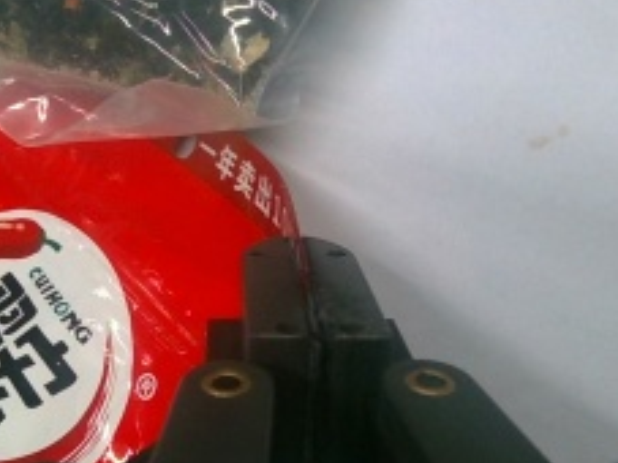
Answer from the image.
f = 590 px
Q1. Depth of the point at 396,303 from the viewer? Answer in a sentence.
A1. The point at 396,303 is at a depth of 12 cm.

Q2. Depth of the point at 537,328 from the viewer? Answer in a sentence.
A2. The point at 537,328 is at a depth of 11 cm.

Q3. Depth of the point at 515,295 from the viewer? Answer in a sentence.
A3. The point at 515,295 is at a depth of 11 cm.

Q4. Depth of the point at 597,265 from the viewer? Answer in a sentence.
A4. The point at 597,265 is at a depth of 11 cm.

